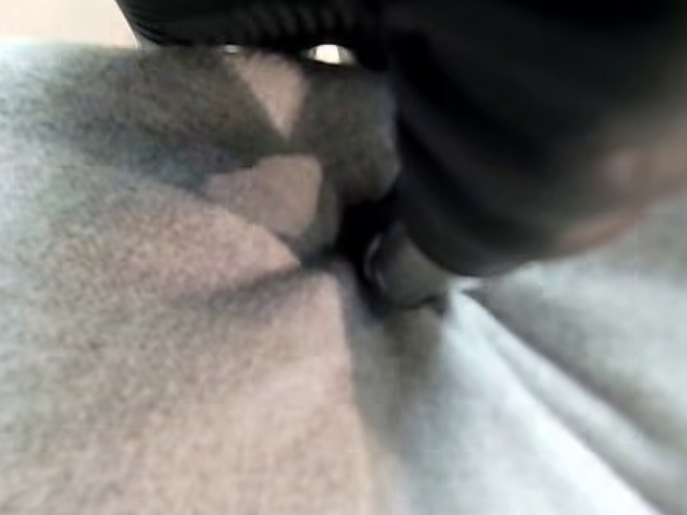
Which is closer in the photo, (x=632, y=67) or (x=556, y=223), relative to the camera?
(x=632, y=67)

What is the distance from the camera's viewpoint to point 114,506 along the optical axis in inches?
2.95

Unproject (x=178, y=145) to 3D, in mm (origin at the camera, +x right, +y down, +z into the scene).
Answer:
(-27, -18, 77)

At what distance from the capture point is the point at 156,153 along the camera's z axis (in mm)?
77

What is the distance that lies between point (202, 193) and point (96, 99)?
0.072 ft

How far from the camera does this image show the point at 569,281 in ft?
0.311

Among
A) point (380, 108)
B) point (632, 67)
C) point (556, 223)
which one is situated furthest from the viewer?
point (380, 108)

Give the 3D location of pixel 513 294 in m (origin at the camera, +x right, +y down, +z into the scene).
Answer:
(0.035, 0.008, 0.096)

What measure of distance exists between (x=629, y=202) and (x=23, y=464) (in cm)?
9.4

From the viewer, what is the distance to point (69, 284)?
0.079 metres

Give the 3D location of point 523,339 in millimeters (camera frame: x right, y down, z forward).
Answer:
(37, 17, 96)

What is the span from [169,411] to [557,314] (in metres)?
0.076

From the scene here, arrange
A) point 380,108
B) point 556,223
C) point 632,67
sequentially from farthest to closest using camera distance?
point 380,108 > point 556,223 > point 632,67

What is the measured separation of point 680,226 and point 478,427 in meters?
0.059

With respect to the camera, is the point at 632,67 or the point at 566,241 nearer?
the point at 632,67

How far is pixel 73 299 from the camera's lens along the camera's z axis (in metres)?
0.079

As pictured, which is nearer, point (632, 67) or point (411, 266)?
point (632, 67)

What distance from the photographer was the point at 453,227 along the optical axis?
0.242 feet

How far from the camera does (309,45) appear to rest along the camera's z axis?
0.261ft

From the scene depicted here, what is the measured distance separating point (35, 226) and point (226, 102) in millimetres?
37

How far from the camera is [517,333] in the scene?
96 millimetres

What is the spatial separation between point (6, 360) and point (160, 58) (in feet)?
0.177

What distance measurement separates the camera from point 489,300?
97mm
